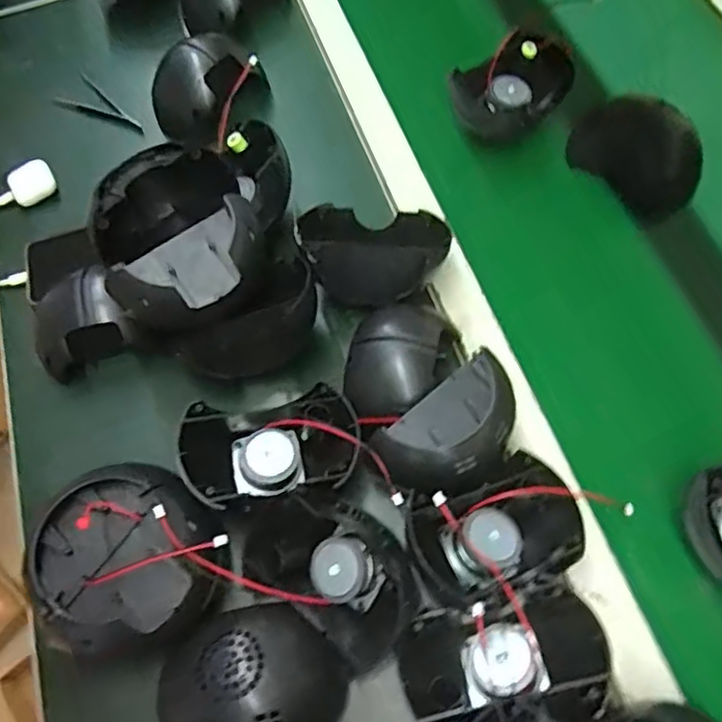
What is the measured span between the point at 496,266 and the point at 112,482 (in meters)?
0.492

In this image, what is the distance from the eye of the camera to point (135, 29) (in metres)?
0.807

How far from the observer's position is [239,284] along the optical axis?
0.510 meters

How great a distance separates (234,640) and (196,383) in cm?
22.0

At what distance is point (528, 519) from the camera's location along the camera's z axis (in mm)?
500

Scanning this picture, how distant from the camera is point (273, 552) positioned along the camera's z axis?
473 mm

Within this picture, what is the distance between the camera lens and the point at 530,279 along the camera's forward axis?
0.754 meters

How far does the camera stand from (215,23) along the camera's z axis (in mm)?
766

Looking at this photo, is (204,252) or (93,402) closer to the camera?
(204,252)

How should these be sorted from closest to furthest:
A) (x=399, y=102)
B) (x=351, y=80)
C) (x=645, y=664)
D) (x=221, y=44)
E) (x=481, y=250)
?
(x=645, y=664) → (x=221, y=44) → (x=481, y=250) → (x=351, y=80) → (x=399, y=102)

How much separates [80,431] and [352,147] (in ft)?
1.920

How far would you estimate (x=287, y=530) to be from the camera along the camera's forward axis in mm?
480

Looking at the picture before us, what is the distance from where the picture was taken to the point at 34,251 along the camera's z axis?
2.089ft

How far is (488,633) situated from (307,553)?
0.137 m

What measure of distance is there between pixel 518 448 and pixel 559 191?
33.1 cm

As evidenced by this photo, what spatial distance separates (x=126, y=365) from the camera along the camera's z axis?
0.597m

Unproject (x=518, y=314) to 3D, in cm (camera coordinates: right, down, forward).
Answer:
(18.8, -5.6, 77.9)

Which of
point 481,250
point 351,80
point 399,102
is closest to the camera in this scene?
point 481,250

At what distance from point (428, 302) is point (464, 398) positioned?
11.5cm

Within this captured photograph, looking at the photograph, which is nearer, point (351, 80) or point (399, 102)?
point (351, 80)

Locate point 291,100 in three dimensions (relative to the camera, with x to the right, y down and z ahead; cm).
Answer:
(-9.1, -34.3, 86.8)

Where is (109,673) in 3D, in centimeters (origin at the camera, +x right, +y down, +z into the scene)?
(-18.5, 23.0, 48.2)
